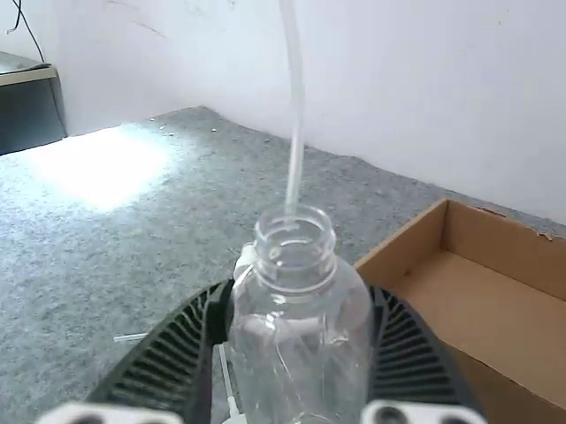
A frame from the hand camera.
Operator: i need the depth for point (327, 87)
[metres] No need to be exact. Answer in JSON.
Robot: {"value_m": 0.57}
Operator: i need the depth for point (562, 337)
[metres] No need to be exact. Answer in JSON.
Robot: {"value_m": 0.29}
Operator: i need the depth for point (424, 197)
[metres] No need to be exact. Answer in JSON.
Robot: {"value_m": 0.50}
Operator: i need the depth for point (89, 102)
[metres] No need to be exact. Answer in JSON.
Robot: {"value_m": 1.14}
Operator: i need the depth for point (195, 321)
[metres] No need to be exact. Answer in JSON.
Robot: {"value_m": 0.11}
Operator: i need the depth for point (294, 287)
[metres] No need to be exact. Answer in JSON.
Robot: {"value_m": 0.10}
